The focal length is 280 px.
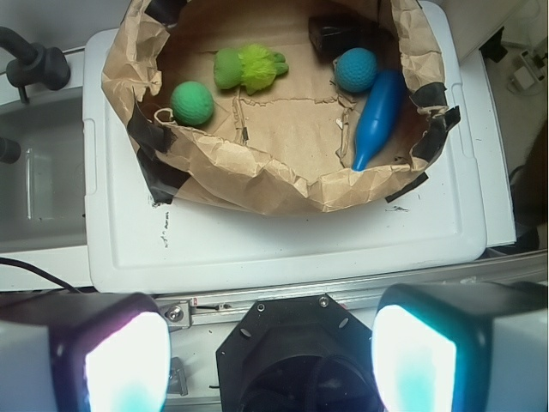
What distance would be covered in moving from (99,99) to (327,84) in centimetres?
24.6

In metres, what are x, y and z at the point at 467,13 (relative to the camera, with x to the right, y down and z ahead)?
(0.208, -0.198, 0.255)

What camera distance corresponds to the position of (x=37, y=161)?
31.3 cm

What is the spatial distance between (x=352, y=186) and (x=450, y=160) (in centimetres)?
16.9

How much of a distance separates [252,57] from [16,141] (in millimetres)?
298

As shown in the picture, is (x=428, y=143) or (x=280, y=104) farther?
(x=280, y=104)

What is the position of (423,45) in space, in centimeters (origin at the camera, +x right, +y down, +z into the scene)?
(11.8, -11.9, 19.3)

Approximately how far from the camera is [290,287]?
277mm

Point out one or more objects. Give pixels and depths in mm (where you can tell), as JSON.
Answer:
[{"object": "green ball", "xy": [192, 103], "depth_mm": 272}, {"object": "turquoise ball", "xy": [356, 69], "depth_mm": 265}, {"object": "nest", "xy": [283, 184]}, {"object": "white lid", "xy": [283, 240], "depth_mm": 280}, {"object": "plush toy", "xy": [250, 68], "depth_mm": 269}]

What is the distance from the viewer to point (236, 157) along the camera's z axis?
184 mm

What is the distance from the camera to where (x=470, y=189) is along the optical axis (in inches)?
11.03

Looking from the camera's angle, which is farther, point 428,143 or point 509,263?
point 509,263

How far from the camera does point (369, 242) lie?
0.912ft

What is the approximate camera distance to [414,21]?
19.0cm

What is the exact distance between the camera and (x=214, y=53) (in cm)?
29.6

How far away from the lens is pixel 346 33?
259mm

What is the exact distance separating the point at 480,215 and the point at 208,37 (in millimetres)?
341
